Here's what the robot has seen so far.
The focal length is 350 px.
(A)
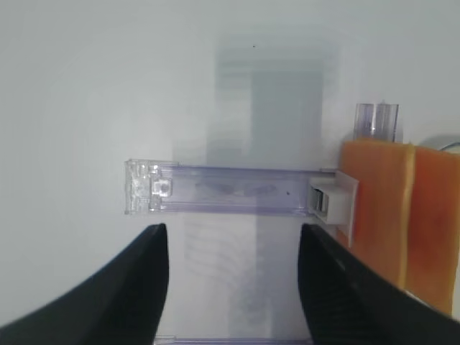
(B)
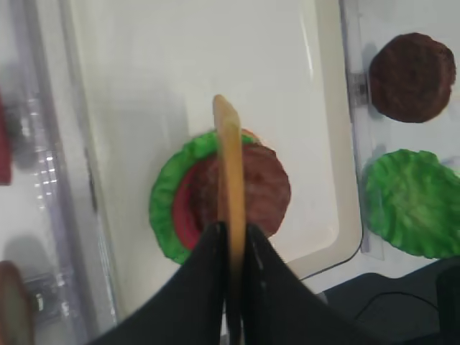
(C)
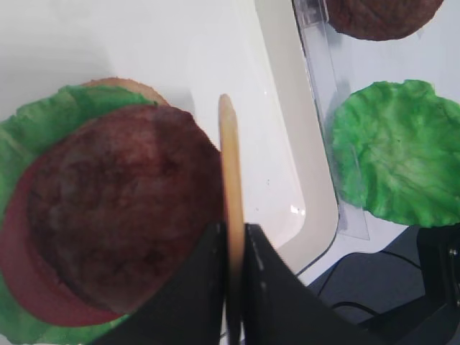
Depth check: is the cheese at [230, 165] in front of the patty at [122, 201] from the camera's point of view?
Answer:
yes
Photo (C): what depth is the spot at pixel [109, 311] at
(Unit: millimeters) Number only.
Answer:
152
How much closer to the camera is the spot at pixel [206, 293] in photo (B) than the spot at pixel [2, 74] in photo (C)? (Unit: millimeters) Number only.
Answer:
83
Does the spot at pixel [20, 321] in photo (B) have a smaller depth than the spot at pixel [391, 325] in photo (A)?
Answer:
no
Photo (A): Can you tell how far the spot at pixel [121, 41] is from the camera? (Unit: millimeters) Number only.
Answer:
247
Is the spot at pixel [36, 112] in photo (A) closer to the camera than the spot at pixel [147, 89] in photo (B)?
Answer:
yes
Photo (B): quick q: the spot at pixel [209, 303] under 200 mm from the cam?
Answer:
yes
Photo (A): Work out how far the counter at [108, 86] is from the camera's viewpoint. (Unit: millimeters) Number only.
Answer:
250
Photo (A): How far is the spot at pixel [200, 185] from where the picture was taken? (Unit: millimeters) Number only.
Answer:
263
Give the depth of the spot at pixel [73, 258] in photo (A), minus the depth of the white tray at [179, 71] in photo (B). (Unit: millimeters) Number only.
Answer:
-44
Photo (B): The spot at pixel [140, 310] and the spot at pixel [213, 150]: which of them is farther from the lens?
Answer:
spot at pixel [213, 150]
